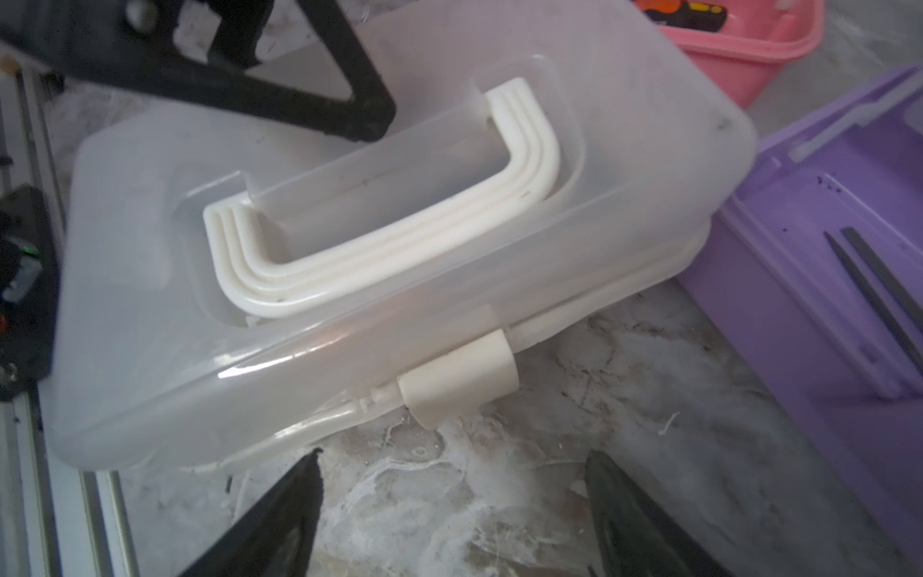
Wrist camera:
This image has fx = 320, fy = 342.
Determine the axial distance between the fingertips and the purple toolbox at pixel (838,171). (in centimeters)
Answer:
roughly 18.2 centimeters
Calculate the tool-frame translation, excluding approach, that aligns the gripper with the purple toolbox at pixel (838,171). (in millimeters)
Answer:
right: 274 millimeters, up: 54 millimeters
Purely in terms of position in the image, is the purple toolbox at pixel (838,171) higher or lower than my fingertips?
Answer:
higher
